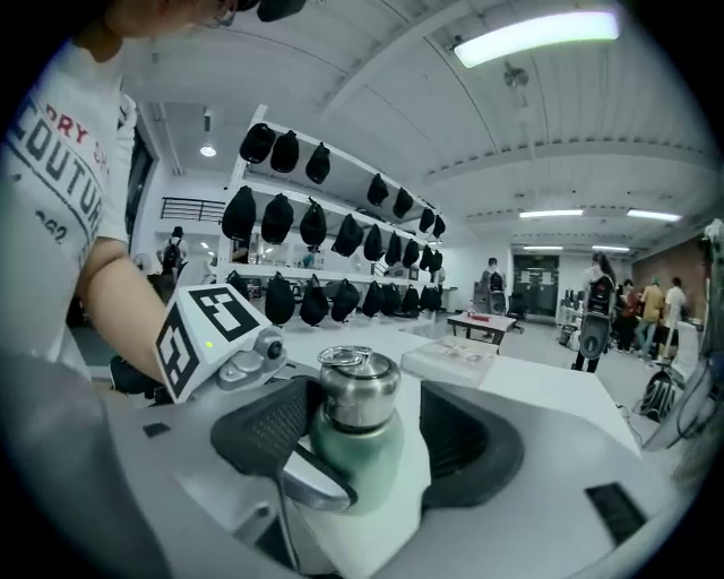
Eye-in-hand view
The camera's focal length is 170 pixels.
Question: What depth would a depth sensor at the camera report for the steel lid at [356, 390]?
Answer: 0.09 m

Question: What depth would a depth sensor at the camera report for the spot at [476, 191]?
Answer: 2.62 m

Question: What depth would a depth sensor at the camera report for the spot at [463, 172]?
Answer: 1.97 m

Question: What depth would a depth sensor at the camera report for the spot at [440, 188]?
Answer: 2.76 m

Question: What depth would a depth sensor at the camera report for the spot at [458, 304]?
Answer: 4.95 m

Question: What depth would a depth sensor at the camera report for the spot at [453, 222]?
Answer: 3.94 m

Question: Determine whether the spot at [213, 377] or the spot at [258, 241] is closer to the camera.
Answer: The spot at [213, 377]

